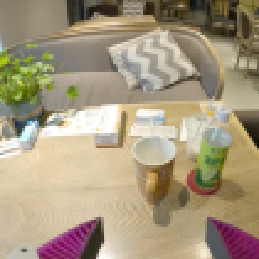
distance the point at (131, 218) to the point at (242, 97) (m):
2.31
the point at (169, 38) observed depth (m):
1.42
distance camera to the counter at (28, 198) (m):
0.50
camera-to-point at (114, 166) distance (m):
0.58
distance camera to the point at (131, 218) (m):
0.45
the point at (242, 97) camera depth (m):
2.26
the point at (257, 33) distance from viewpoint (m):
3.54
the point at (136, 6) vs the point at (57, 57) closest:
point at (57, 57)
